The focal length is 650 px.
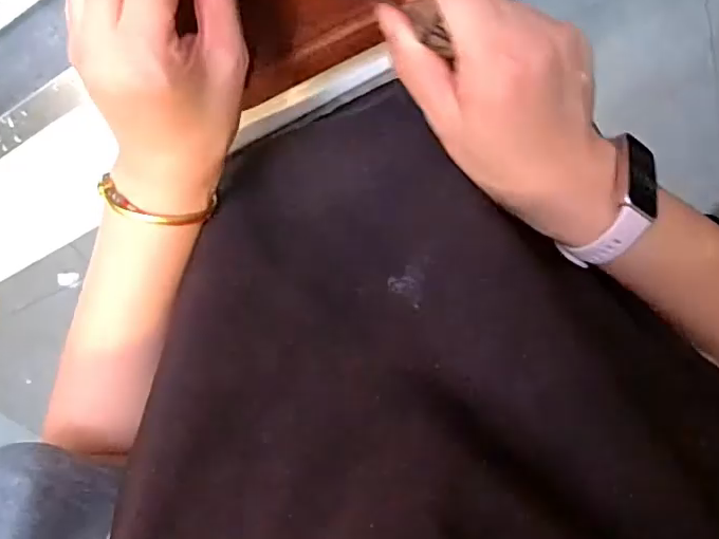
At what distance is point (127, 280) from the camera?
309 millimetres

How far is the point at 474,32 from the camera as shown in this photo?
0.236 metres

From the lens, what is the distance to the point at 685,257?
29.4 cm

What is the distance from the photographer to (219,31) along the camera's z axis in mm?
256

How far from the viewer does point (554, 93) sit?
0.820 ft

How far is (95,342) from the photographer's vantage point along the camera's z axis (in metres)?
0.324

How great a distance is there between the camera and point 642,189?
0.914 ft

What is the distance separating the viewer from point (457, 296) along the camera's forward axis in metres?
0.284

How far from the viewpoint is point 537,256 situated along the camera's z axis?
0.983 ft
